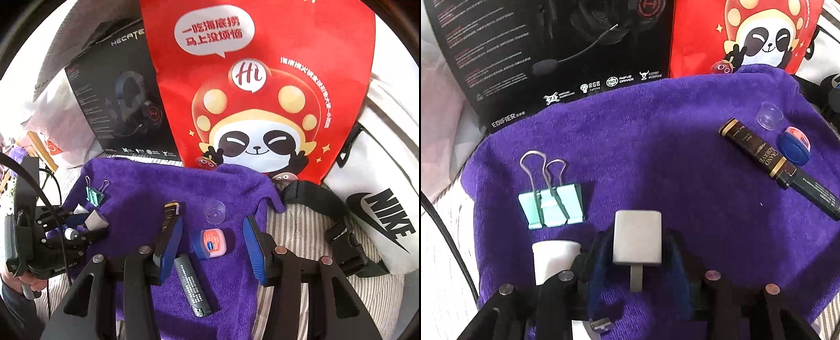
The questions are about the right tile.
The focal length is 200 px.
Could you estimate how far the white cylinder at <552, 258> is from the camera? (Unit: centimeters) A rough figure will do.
~10 cm
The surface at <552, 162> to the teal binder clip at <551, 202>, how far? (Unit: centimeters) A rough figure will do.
~4 cm
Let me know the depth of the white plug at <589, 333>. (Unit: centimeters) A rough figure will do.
~8 cm
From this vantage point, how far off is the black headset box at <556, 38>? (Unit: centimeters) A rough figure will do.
~14 cm
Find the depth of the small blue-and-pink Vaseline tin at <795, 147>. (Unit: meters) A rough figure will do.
~0.14 m
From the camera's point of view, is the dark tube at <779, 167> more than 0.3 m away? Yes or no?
no
